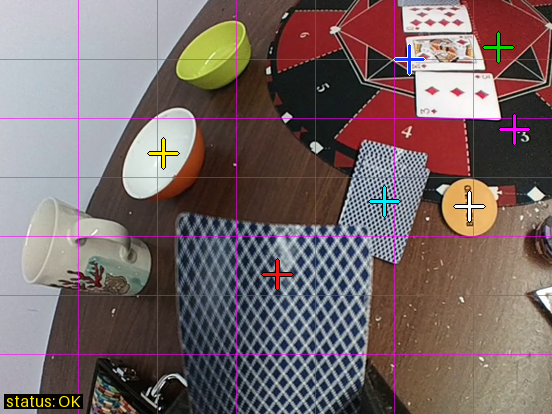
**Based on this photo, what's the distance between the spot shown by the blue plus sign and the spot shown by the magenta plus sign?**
13.6 centimeters

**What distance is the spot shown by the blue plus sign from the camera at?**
29.2 centimeters

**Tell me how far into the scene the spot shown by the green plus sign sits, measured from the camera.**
25.0 centimeters

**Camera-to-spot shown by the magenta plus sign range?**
21.9 centimeters

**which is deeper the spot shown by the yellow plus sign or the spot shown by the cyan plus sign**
the spot shown by the yellow plus sign

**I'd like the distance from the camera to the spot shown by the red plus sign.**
7.7 centimeters

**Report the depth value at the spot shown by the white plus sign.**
21.7 centimeters

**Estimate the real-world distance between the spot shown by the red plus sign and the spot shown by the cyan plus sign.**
19.9 centimeters

